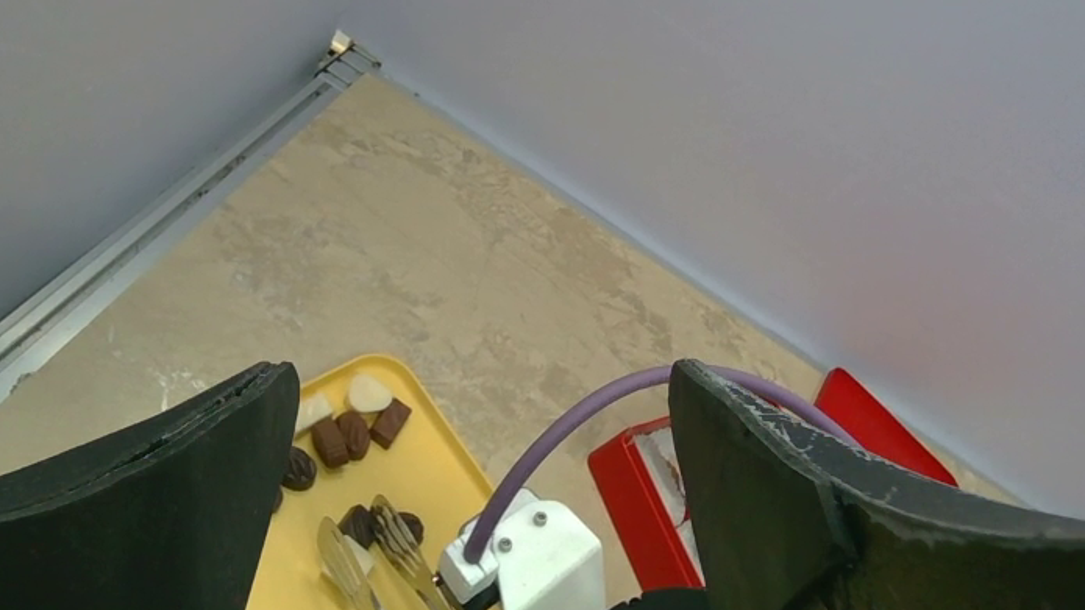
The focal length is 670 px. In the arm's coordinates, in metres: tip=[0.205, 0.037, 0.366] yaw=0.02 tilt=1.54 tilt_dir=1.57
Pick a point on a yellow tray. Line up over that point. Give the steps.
Yellow tray: pixel (425, 473)
Going straight down, the gripper lands: below the picture
Offset right in the picture ~ 0.109 m
Offset up in the picture ~ 0.132 m
Picture right, in the arm's axes = (cos(yaw), sin(yaw)) = (cos(0.02), sin(0.02)) = (1.000, 0.020)
Picture up, in the arm's axes = (-sin(yaw), cos(yaw)) = (-0.020, 1.000)
Move = offset right * picture right + offset up * picture up = 0.109 * (1.000, 0.020) + 0.132 * (-0.020, 1.000) = (0.106, 0.134) m
Target = tip + move = (0.205, 0.037) + (0.106, 0.134) = (0.311, 0.171) m
Distance to move = sqrt(0.106**2 + 0.134**2) = 0.171 m
Lined up to begin with (within 0.02 m)? 0.171 >= 0.02, so no
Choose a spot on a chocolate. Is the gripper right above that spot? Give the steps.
Chocolate: pixel (387, 423)
Going straight down, the gripper lands: below the picture
Offset right in the picture ~ 0.071 m
Offset up in the picture ~ 0.159 m
Picture right, in the arm's axes = (cos(yaw), sin(yaw)) = (cos(0.02), sin(0.02)) = (1.000, 0.020)
Picture up, in the arm's axes = (-sin(yaw), cos(yaw)) = (-0.020, 1.000)
Move = offset right * picture right + offset up * picture up = 0.071 * (1.000, 0.020) + 0.159 * (-0.020, 1.000) = (0.068, 0.160) m
Target = tip + move = (0.205, 0.037) + (0.068, 0.160) = (0.273, 0.197) m
Distance to move = sqrt(0.068**2 + 0.160**2) = 0.174 m
Lined up (within 0.02 m)? 0.174 >= 0.02, so no
